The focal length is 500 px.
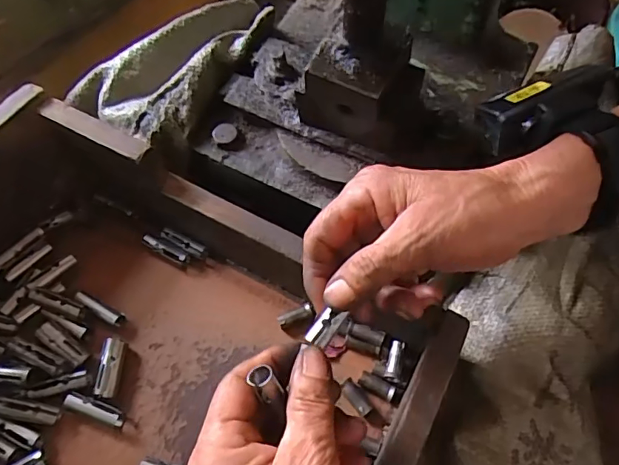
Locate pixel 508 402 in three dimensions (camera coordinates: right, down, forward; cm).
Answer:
(12.8, 10.9, 32.2)

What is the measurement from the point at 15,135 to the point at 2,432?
19.0 cm

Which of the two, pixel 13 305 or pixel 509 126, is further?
pixel 13 305

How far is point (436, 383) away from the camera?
0.279m

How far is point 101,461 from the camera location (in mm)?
308

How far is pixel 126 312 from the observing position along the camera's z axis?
0.354 m

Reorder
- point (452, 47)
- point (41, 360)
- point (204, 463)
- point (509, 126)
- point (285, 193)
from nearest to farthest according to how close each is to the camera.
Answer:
point (204, 463) → point (509, 126) → point (41, 360) → point (285, 193) → point (452, 47)

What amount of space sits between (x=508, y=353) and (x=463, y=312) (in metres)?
0.040

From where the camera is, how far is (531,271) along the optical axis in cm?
35.5

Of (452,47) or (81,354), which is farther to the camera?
(452,47)

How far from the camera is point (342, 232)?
0.876ft

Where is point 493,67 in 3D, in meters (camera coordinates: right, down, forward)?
(0.151, -0.135, 0.411)

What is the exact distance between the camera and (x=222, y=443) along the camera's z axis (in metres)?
0.216

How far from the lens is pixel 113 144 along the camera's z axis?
0.329 metres

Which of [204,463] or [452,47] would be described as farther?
[452,47]

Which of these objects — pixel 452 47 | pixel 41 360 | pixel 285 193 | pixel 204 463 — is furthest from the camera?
pixel 452 47

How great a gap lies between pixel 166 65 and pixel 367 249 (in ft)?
0.856

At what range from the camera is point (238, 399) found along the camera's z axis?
0.233m

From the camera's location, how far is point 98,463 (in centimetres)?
30.8

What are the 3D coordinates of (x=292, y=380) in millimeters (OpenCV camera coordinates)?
(-8, 71, 239)

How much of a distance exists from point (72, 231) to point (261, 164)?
5.97 inches

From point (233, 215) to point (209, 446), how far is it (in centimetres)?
15.5
